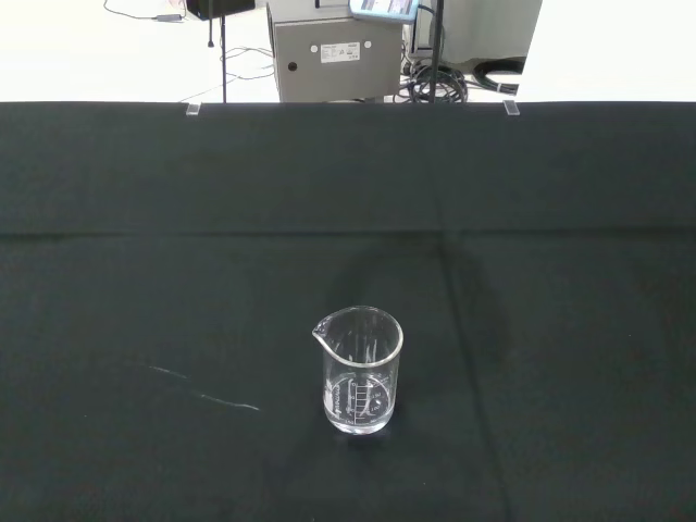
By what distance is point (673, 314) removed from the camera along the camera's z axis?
0.715 m

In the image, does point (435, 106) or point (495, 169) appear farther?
point (435, 106)

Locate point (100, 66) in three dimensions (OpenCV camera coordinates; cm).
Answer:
(-108.8, -85.1, 291.7)

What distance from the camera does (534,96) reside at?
2.055 m

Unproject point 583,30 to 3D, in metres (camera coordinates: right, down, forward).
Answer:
(0.625, -0.623, 1.803)

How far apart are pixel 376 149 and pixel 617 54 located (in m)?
1.027

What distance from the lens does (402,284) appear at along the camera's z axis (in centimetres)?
74.1

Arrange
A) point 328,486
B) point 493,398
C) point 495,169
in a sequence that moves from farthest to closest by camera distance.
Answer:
point 495,169 > point 493,398 > point 328,486

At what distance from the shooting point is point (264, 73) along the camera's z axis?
292.6 cm

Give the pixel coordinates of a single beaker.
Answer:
(359,370)

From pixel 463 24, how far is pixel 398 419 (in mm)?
2525

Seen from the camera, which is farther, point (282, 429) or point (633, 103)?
point (633, 103)

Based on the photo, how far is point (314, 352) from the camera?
26.00 inches

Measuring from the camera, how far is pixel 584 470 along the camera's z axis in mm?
569

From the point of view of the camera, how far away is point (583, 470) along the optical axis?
56.9cm

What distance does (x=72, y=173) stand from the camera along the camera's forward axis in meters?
0.897

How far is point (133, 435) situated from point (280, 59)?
6.215 ft

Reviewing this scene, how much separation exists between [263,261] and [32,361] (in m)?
0.257
